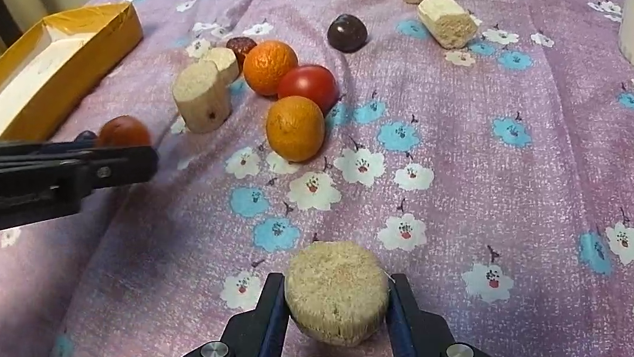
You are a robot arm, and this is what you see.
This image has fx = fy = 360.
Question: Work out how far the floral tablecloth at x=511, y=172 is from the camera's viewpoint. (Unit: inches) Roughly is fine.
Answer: 6 inches

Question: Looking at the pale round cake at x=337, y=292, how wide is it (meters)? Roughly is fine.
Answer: 0.03 meters

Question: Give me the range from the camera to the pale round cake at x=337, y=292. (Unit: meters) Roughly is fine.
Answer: 0.10 meters

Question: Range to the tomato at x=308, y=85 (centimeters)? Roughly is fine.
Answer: 18 centimeters

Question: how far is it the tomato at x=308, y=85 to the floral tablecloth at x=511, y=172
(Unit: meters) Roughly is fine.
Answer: 0.11 meters

